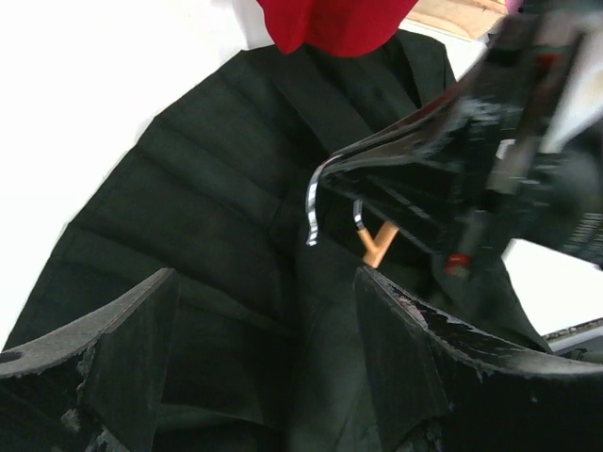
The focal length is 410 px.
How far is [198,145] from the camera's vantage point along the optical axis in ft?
0.991

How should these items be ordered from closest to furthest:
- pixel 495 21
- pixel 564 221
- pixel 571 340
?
1. pixel 564 221
2. pixel 571 340
3. pixel 495 21

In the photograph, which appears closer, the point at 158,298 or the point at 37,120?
the point at 158,298

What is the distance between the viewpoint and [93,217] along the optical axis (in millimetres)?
252

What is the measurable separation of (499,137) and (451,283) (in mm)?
216

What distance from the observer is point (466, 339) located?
86 mm

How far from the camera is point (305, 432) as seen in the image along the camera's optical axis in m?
0.239

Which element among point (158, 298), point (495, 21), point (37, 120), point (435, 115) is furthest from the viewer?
point (495, 21)

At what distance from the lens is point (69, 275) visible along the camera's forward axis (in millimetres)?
235

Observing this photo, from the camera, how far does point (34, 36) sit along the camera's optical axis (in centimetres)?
26.2

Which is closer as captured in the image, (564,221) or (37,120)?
(564,221)

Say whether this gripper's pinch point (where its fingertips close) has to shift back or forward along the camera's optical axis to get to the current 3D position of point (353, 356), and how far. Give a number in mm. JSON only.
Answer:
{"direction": "forward", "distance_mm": 96}

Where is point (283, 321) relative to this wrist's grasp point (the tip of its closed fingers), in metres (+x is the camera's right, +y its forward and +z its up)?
(-0.001, 0.150, -0.051)

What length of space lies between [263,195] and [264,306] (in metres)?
0.086

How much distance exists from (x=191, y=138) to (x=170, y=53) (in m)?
0.075

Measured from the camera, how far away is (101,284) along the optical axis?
243 millimetres

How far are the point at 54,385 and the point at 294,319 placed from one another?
24.7 cm

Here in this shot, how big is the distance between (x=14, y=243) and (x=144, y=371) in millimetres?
177

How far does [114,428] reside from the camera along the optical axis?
84 mm

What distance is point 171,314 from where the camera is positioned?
13.6 cm

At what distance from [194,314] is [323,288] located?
0.286ft

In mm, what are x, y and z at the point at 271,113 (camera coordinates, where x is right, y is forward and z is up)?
(-25, 340, 94)

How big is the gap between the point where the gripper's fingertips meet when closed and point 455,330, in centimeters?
7.3

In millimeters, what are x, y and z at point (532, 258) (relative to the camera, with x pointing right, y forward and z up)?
(267, 491, -38)

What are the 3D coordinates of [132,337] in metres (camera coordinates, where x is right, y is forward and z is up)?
(-0.041, 0.096, -0.027)

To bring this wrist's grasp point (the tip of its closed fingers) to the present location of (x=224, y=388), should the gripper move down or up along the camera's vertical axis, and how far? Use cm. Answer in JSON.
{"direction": "down", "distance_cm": 8.4}

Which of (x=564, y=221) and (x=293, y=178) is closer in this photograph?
(x=564, y=221)
